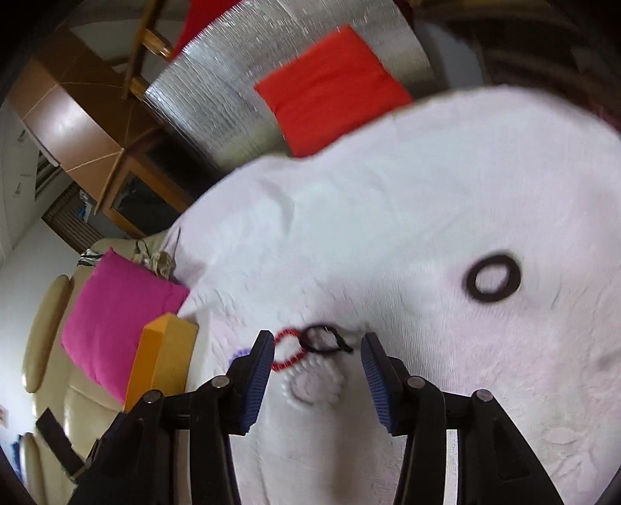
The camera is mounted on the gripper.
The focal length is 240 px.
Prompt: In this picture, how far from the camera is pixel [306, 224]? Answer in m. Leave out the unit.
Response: 0.371

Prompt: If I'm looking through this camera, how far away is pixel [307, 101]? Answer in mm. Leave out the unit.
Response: 585

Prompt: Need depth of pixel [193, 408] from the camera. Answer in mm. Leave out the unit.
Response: 60

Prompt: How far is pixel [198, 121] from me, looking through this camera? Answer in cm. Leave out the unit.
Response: 74.6

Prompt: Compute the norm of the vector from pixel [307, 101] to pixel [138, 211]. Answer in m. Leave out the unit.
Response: 0.851

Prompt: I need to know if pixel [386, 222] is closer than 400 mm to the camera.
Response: yes

